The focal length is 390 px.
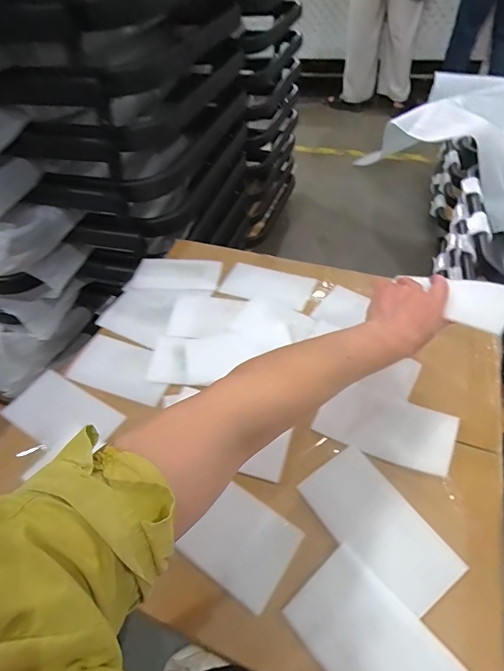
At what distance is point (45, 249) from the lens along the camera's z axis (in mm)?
733

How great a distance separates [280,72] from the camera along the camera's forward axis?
1.304 meters

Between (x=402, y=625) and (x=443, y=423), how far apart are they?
0.195 m

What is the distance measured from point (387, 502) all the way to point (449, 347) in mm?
246

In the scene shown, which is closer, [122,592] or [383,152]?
[122,592]

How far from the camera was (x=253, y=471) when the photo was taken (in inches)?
15.81

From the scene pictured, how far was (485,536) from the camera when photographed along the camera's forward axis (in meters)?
0.360

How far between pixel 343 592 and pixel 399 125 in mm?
1702

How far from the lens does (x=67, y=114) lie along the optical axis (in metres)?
0.666

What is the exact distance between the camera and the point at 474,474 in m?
0.400

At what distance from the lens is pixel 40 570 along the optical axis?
0.164 meters

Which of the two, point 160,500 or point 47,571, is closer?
point 47,571

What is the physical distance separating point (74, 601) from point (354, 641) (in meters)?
0.250

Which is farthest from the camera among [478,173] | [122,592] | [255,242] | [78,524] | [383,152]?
[383,152]

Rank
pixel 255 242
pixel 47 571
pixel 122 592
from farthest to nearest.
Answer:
pixel 255 242 > pixel 122 592 > pixel 47 571

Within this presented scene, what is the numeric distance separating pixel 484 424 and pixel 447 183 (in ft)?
4.413

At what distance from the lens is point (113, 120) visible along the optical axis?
61.6cm

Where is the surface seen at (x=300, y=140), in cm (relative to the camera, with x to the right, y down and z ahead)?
(29.6, -119.3, 236.9)

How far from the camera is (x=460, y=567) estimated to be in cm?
34.5

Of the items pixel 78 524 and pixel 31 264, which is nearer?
pixel 78 524

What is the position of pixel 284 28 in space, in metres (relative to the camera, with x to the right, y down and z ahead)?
(0.103, -0.985, 1.239)

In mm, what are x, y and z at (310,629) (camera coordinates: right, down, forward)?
(48, 241, 320)

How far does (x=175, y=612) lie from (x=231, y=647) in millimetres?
55
